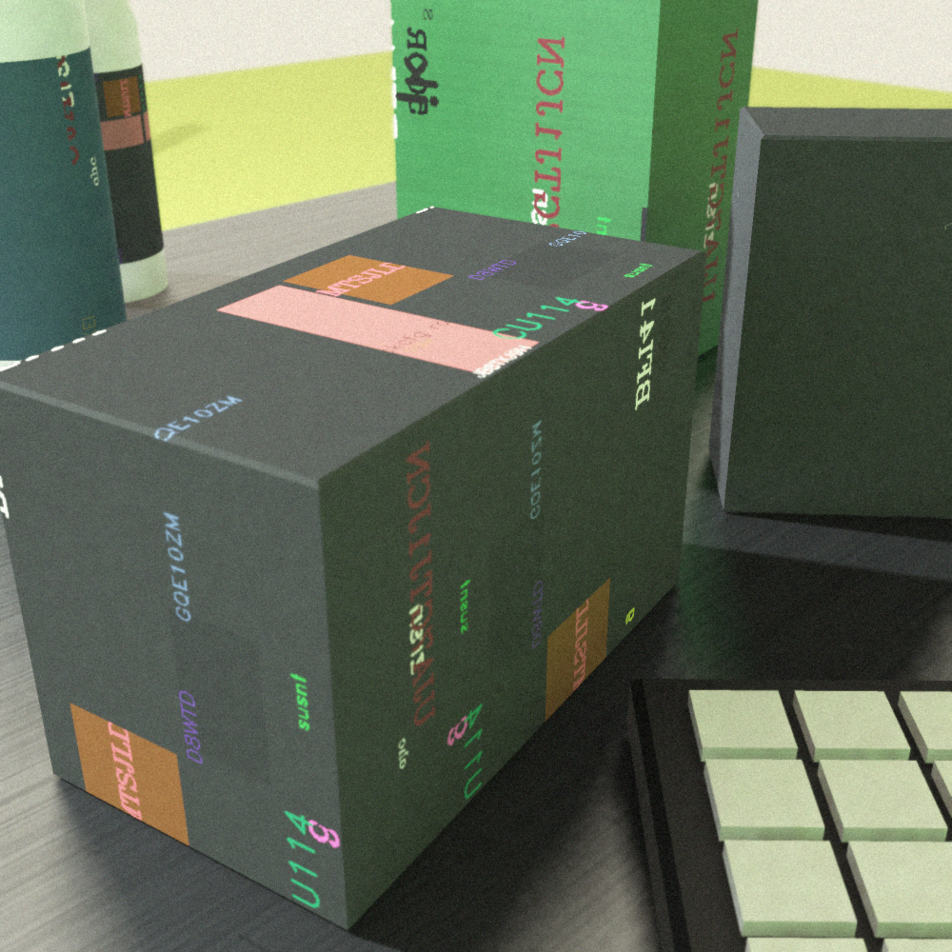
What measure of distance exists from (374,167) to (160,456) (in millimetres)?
3608

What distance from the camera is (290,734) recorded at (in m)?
0.182

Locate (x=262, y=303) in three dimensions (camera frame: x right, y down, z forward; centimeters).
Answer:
(-3.9, -3.1, 22.2)

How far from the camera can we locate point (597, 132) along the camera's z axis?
0.362 metres

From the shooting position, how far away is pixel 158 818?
0.695ft

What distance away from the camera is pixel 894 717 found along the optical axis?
215 millimetres

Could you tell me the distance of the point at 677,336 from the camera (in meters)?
0.249

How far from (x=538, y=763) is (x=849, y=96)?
4946 millimetres

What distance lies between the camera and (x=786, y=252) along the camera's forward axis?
28.6 centimetres

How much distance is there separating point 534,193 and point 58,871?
252 millimetres

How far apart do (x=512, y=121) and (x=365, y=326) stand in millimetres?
190

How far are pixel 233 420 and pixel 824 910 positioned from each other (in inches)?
4.32

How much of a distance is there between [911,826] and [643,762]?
0.045 m

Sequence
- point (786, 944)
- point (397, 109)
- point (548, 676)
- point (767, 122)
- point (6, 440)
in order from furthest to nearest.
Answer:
1. point (397, 109)
2. point (767, 122)
3. point (548, 676)
4. point (6, 440)
5. point (786, 944)

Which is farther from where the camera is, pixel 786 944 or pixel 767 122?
pixel 767 122

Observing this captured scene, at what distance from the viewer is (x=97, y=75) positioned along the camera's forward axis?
1.418ft

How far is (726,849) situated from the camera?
18.7 cm

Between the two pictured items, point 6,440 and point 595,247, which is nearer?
point 6,440

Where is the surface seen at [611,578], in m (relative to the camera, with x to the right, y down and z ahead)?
(0.028, 0.021, 0.251)

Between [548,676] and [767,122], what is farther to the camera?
[767,122]

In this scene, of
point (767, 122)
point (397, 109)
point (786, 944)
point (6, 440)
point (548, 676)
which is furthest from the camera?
point (397, 109)

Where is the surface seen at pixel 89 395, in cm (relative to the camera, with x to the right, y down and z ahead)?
(-5.8, -1.2, 18.4)

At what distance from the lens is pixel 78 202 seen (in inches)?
14.40
